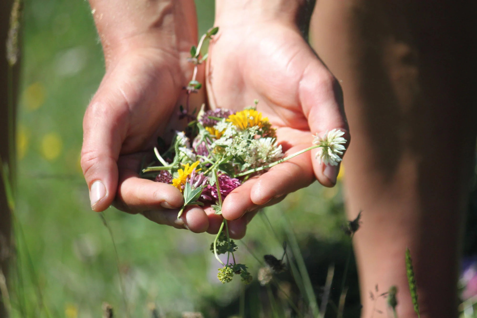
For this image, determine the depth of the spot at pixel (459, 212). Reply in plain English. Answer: Somewhere near 18.5 inches.
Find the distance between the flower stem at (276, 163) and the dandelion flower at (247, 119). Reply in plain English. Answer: They're about 1.6 inches apart.
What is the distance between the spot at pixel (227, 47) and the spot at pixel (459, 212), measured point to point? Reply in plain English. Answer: Straight line: 8.1 inches.
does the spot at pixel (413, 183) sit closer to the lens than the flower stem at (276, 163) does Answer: Nope
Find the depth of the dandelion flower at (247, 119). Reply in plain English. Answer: About 15.0 inches from the camera.
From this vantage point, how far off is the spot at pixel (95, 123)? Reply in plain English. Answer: I'd estimate 14.3 inches.
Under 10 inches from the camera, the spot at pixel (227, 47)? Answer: Nope
